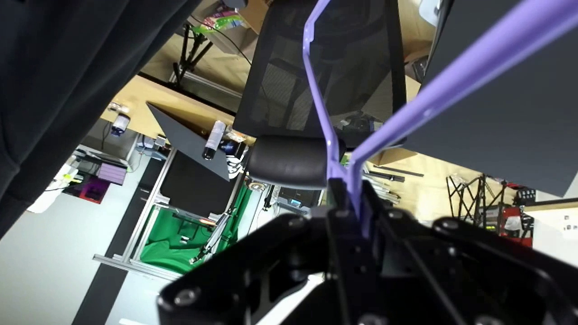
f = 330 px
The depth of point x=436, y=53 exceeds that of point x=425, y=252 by 0.707 m.
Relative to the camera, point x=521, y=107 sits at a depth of 0.786 m.
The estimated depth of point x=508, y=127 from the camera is 0.806 m.
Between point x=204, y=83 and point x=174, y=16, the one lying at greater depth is point x=204, y=83.
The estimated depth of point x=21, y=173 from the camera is 0.324 m.
